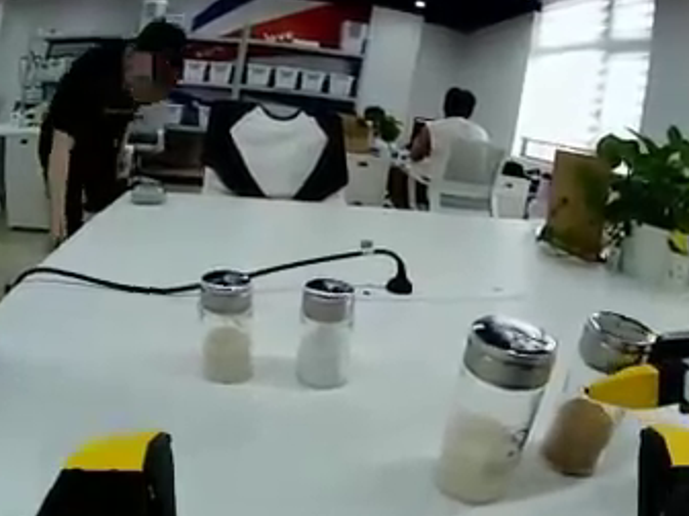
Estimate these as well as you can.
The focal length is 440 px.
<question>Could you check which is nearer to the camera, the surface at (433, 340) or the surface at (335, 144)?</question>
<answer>surface at (433, 340)</answer>
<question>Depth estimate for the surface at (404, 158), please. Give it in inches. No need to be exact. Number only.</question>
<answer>124</answer>
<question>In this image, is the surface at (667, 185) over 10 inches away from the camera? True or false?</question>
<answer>true</answer>
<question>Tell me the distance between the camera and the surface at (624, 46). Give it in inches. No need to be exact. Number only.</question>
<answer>99</answer>
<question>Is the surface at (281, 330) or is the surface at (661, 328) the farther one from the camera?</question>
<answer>surface at (661, 328)</answer>
